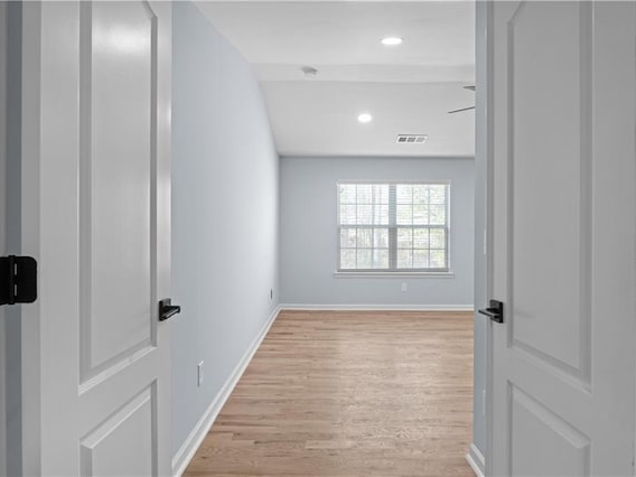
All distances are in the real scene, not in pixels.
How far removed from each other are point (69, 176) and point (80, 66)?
0.84 feet

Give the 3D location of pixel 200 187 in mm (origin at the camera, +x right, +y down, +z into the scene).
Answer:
(-707, -308, 2805)

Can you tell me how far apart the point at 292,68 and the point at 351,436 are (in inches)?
135

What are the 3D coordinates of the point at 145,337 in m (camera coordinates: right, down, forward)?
(-0.52, 0.30, 1.39)

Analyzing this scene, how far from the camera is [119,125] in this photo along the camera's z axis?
1228 millimetres

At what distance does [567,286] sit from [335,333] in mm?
4636

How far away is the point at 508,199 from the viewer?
4.57ft

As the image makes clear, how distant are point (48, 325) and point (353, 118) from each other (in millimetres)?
5489

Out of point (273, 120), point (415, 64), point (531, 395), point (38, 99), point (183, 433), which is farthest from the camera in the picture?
point (273, 120)

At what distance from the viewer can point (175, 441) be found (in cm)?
229

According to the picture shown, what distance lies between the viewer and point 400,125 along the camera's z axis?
6206 millimetres

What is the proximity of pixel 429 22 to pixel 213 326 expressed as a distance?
2.62 meters

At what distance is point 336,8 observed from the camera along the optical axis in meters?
3.06

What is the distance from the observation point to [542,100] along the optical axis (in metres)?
1.21

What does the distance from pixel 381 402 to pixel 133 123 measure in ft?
8.68

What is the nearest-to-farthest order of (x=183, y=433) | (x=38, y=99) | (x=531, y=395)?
(x=38, y=99) < (x=531, y=395) < (x=183, y=433)

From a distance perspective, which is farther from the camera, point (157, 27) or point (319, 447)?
point (319, 447)

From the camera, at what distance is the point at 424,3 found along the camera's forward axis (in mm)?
2984

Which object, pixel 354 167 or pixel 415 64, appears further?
pixel 354 167

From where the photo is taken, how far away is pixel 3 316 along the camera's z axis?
90 cm

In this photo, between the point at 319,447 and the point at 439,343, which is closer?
the point at 319,447

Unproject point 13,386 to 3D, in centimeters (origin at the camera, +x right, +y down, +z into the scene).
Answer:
(-58, 28, 90)

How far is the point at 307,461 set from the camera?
8.00ft
